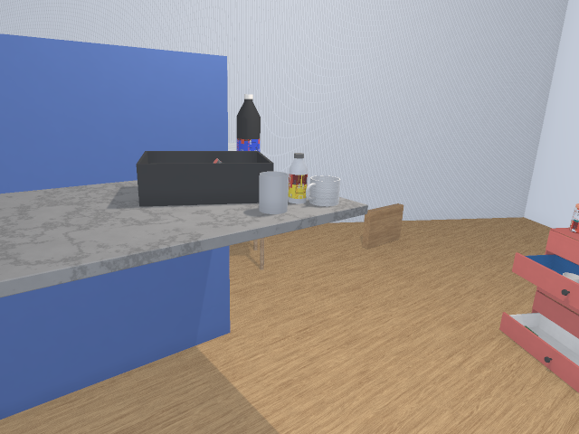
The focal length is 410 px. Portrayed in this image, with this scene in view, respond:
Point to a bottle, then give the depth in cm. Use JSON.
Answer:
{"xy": [298, 180], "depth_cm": 119.9}

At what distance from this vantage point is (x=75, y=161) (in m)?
1.462

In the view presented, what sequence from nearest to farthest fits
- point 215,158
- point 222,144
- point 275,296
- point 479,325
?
point 215,158 < point 222,144 < point 479,325 < point 275,296

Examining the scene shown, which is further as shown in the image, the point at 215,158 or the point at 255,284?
the point at 255,284

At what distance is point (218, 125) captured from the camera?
1784 millimetres

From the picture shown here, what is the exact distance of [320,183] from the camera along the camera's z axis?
46.61 inches

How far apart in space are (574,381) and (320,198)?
149.8 cm

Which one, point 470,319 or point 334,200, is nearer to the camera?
point 334,200

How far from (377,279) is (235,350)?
3.988ft

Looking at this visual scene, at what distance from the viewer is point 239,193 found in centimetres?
118.9

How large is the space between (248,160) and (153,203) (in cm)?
40.3

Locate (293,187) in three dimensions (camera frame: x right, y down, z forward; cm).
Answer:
(1.2, -8.8, 120.8)

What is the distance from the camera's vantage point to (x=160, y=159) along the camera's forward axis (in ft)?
4.428

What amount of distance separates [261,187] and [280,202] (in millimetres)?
68

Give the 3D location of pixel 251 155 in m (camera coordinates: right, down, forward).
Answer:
(-0.131, -0.217, 1.419)

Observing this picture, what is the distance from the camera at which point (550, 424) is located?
1.579 metres

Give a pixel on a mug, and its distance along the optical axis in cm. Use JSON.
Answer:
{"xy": [323, 191], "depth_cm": 118.8}

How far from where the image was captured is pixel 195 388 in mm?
1708

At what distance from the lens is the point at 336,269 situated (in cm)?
293.2
